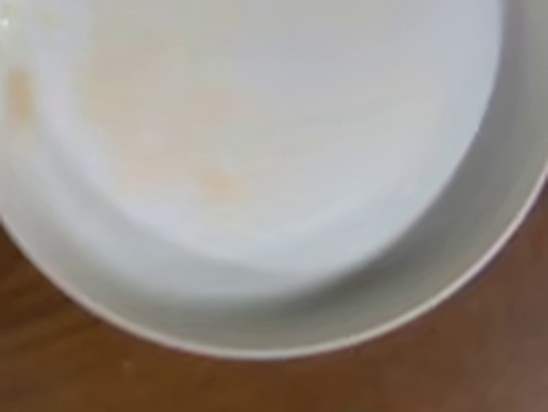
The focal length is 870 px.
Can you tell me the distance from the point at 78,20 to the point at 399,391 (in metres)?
0.161

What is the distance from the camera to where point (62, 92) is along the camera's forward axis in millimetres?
286

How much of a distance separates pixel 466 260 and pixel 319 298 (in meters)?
0.046

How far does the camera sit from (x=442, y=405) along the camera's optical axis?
0.983 ft

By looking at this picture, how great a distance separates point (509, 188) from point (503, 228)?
1.2 cm

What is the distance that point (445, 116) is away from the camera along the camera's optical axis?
28.9 cm

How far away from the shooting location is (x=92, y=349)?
0.301m

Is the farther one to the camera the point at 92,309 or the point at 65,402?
the point at 65,402

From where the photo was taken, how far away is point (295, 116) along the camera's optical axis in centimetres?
29.0

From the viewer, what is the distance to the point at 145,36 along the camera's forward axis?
11.28 inches

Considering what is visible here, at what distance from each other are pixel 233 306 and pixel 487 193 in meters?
0.086

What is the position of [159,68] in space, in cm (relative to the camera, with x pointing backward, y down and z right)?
(-28.8, -4.6, -3.9)

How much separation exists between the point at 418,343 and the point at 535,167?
0.066 metres

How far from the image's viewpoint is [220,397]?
30.1cm

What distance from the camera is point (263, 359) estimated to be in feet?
0.985

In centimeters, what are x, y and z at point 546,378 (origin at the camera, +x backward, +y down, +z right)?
(-29.8, 5.3, 8.2)

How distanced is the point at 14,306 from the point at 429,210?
14.4cm

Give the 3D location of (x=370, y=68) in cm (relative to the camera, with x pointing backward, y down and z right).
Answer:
(-28.8, -4.4, 2.9)

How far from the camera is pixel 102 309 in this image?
0.274 metres
